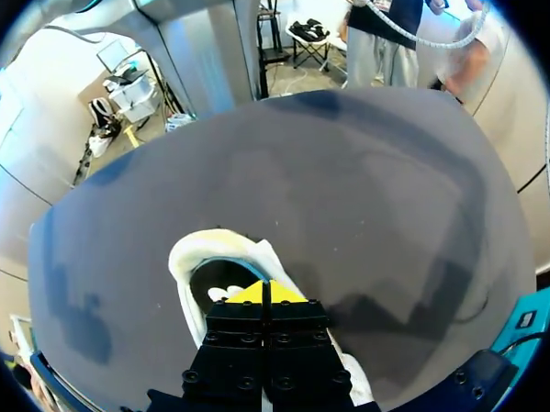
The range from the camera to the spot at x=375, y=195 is 24.2 centimetres.
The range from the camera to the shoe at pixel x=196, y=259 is 10.7 centimetres.
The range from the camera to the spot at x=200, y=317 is 11.4 centimetres.
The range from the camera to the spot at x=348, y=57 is 78.0 centimetres.
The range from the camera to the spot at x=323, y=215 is 23.6 centimetres.
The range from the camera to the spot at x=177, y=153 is 29.9 centimetres.
